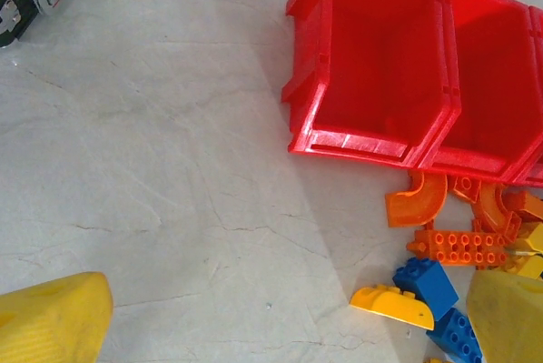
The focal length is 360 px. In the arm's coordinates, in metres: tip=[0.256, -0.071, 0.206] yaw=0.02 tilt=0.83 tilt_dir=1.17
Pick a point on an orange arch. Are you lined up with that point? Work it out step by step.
Orange arch: at (418, 201)
Going straight down, the gripper lands at: (183, 271)
Error right in the image ≈ 0.209 m
Error up in the image ≈ 0.060 m
Image right, in the arm's axes = (cos(yaw), sin(yaw)) = (cos(0.02), sin(0.02)) = (1.000, 0.020)
Image up, in the arm's axes = (-sin(yaw), cos(yaw)) = (-0.020, 1.000)
Move = error right × image right + error up × image up = 0.209 × (1.000, 0.020) + 0.060 × (-0.020, 1.000) = (0.208, 0.064) m
Target = tip + move = (0.256, -0.071) + (0.208, 0.064) = (0.464, -0.007) m
Length of the move = √(0.208² + 0.064²) = 0.218 m
Lined up (within 0.02 m)? 0.218 ≥ 0.02, so no
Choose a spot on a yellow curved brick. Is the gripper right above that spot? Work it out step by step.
Yellow curved brick: at (390, 305)
Going straight down, the gripper lands at: (183, 271)
Error right in the image ≈ 0.156 m
Error up in the image ≈ -0.028 m
Image right, in the arm's axes = (cos(yaw), sin(yaw)) = (cos(0.02), sin(0.02)) = (1.000, 0.020)
Image up, in the arm's axes = (-sin(yaw), cos(yaw)) = (-0.020, 1.000)
Move = error right × image right + error up × image up = 0.156 × (1.000, 0.020) + (-0.028) × (-0.020, 1.000) = (0.157, -0.025) m
Target = tip + move = (0.256, -0.071) + (0.157, -0.025) = (0.413, -0.096) m
Length of the move = √(0.157² + (-0.025)²) = 0.159 m
Lined up (within 0.02 m)? 0.159 ≥ 0.02, so no
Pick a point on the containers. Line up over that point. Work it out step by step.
Containers: at (381, 55)
Going straight down, the gripper lands at: (183, 271)
Error right in the image ≈ 0.181 m
Error up in the image ≈ 0.209 m
Image right, in the arm's axes = (cos(yaw), sin(yaw)) = (cos(0.02), sin(0.02)) = (1.000, 0.020)
Image up, in the arm's axes = (-sin(yaw), cos(yaw)) = (-0.020, 1.000)
Move = error right × image right + error up × image up = 0.181 × (1.000, 0.020) + 0.209 × (-0.020, 1.000) = (0.177, 0.213) m
Target = tip + move = (0.256, -0.071) + (0.177, 0.213) = (0.433, 0.142) m
Length of the move = √(0.177² + 0.213²) = 0.277 m
Lined up before moving (within 0.02 m)? 0.277 ≥ 0.02, so no
